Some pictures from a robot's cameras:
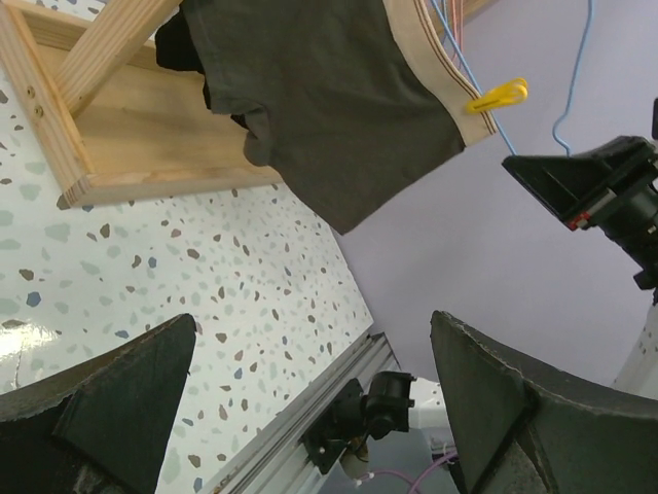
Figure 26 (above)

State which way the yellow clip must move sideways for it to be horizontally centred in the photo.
left
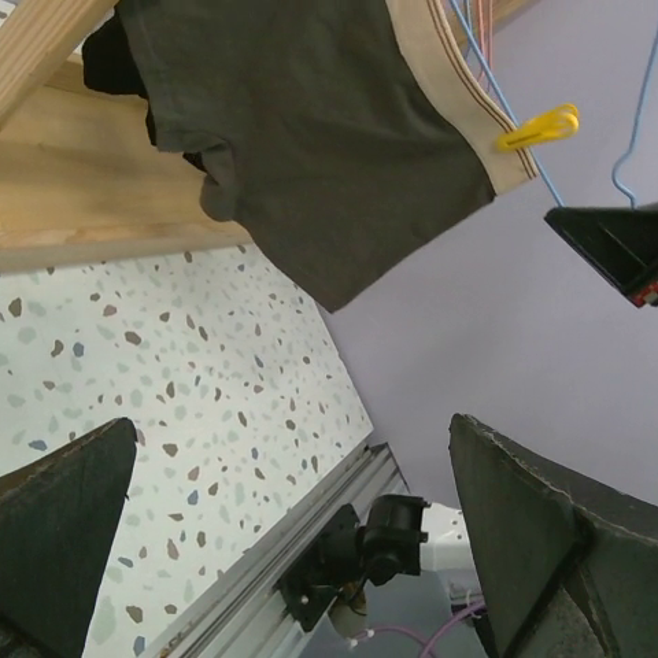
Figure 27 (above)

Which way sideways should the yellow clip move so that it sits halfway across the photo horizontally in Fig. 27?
left
